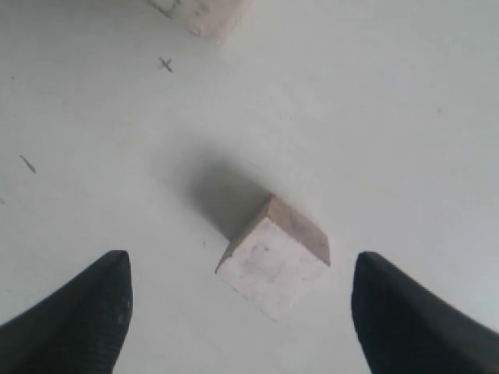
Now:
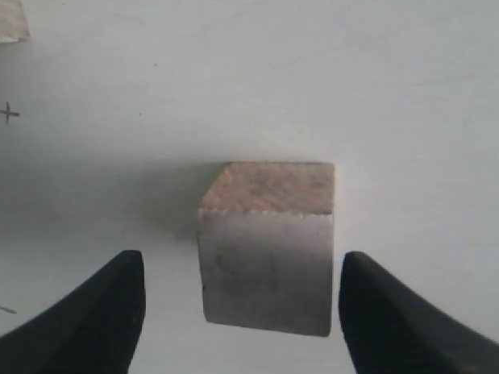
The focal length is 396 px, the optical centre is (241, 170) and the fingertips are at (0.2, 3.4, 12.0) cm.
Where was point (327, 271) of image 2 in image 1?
[305, 291]
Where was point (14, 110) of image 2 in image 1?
[170, 66]
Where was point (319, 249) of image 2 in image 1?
[310, 279]
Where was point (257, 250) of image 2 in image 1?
[278, 258]
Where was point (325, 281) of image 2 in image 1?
[301, 295]
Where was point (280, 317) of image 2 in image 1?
[260, 297]
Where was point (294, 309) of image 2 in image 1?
[271, 298]
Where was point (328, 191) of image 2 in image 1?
[327, 252]
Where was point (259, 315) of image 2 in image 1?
[250, 289]
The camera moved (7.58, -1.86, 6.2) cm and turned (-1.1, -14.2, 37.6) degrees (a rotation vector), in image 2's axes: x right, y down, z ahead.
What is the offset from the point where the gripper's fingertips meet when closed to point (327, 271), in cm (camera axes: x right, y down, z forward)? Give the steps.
In image 1: (305, 291)
Lens distortion: small
With the camera's turn undone = (305, 291) rotated by (1.1, 14.2, -37.6) degrees = (471, 191)
Parallax in x = 471 - 327 = 144 px
Pixels from centre = 471 - 241 = 230 px
Depth = (focal length · move right - pixels from centre · move ahead) / parallax = (396 · 7.58 - 230 · 6.2) / 144 = (3001.68 - 1426) / 144 = 1575.68 / 144 = 10.9 cm
Right of the camera = (x - centre x) · depth / focal length = (327 - 241) · 10.9 / 396 = 2.4 cm
Down from the camera = (y - centre y) · depth / focal length = (271 - 170) · 10.9 / 396 = 2.8 cm
Offset = (right, down, depth) - fingertips = (2.4, 2.8, 10.9) - (0.2, 3.4, 12.0) = (2.2, -0.6, -1.1) cm
Between the fingers? maybe
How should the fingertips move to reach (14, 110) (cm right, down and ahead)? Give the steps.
In image 1: (170, 66)
Lens distortion: small
With the camera's turn undone = (170, 66) rotated by (1.1, 14.2, -37.6) degrees = (212, 94)
Parallax in x = 212 - 14 = 198 px
Pixels from centre = 212 - 241 = -29 px
Depth = (focal length · move right - pixels from centre · move ahead) / parallax = (396 · 7.58 - (-29) · 6.2) / 198 = (3001.68 - (-179.8)) / 198 = 3181.48 / 198 = 16.1 cm
Right of the camera = (x - centre x) · depth / focal length = (14 - 241) · 16.1 / 396 = -9.2 cm
Down from the camera = (y - centre y) · depth / focal length = (110 - 170) · 16.1 / 396 = -2.4 cm
Offset = (right, down, depth) - fingertips = (-9.2, -2.4, 16.1) - (0.2, 3.4, 12.0) = (-9.4, -5.8, 4.1) cm
Between the fingers? no
